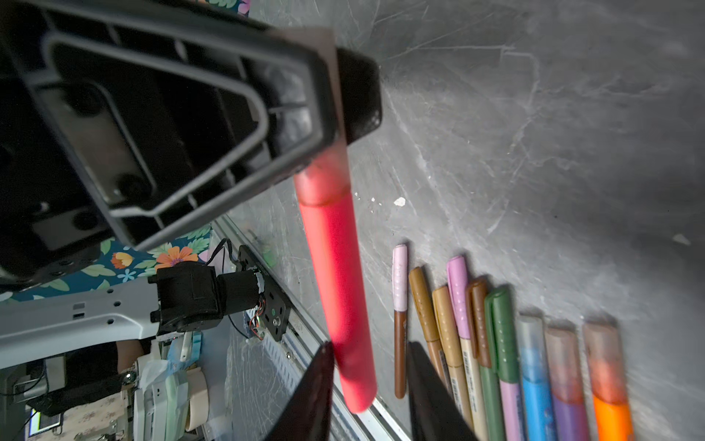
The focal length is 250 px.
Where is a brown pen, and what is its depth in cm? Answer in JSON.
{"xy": [417, 280], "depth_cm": 21.9}
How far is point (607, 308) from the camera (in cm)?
14.6
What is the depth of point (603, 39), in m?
0.146
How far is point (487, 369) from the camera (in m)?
0.180
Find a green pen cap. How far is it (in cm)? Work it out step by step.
Pixel: (498, 302)
Opposite edges: (488, 337), (515, 334)
Span in pixels = sqrt((515 - 488)^2 + (337 - 334)^2) = 27 px
Real span ≈ 1.8 cm
Depth = focal length * real span / span in pixels = 250 * 1.8 / 27 = 16.7 cm
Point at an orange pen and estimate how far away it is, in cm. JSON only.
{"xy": [613, 415], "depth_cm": 13.5}
